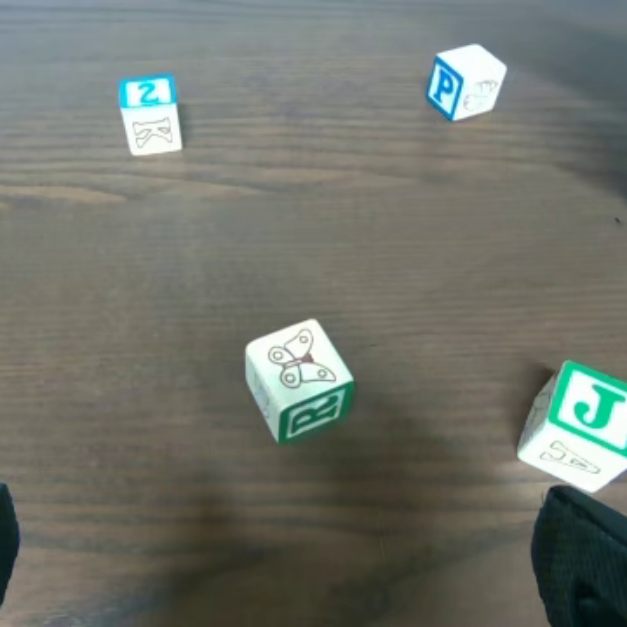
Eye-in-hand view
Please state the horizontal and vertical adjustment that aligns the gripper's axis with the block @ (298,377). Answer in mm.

Right 11 mm, down 35 mm

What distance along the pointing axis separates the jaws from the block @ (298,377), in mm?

99 mm

